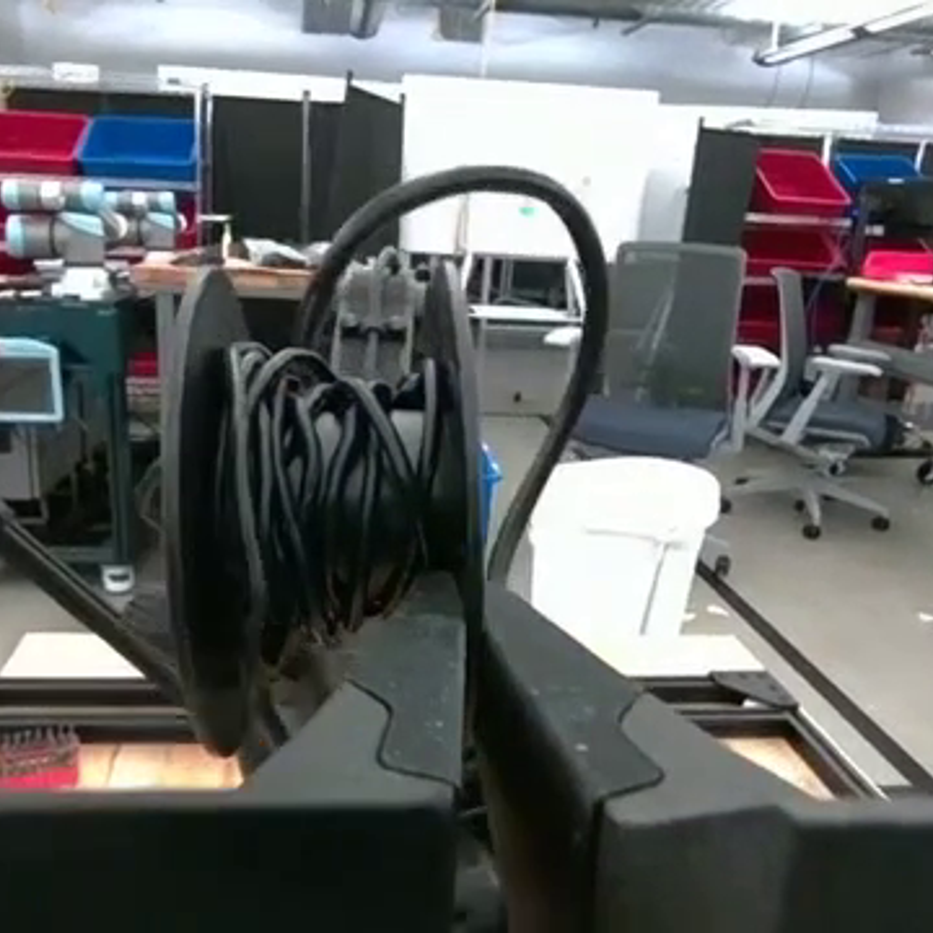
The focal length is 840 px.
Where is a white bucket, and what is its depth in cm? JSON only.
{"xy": [628, 506], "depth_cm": 180.7}
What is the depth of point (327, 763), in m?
0.061
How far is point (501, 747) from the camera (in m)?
0.083
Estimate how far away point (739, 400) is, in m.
2.823
